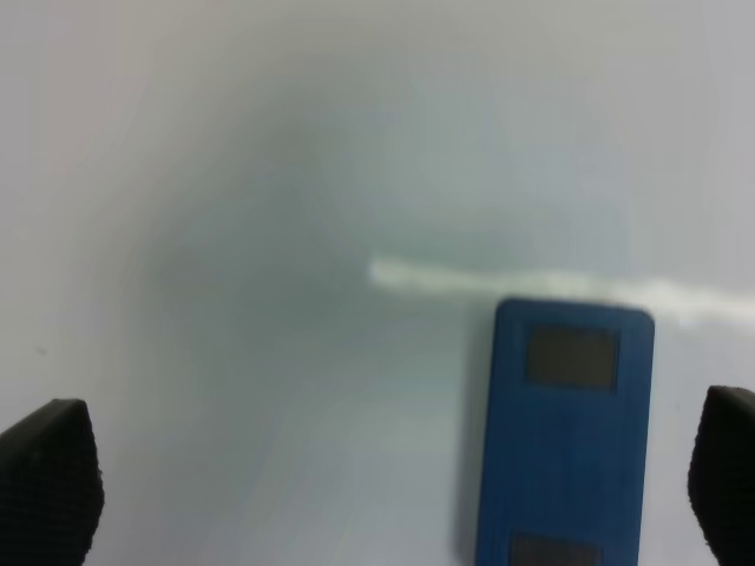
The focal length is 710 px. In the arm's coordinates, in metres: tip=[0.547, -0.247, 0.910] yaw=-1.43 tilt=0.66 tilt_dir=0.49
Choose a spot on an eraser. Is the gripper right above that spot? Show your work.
Eraser: at (565, 438)
Where the gripper would land: (489, 457)
Gap right in the image ≈ 0.026 m
Gap up in the image ≈ 0.007 m
Image right, in the arm's axes = (cos(yaw), sin(yaw)) = (cos(-1.43), sin(-1.43)) = (0.140, -0.990)
Image up, in the arm's axes = (-sin(yaw), cos(yaw)) = (0.990, 0.140)
Move = gap right × image right + gap up × image up = 0.026 × (0.140, -0.990) + 0.007 × (0.990, 0.140) = (0.011, -0.025) m
New position = tip + move = (0.547, -0.247) + (0.011, -0.025) = (0.558, -0.272) m
Length of the move = √(0.011² + (-0.025)²) = 0.027 m
Lined up (within 0.02 m)? 0.027 ≥ 0.02, so no
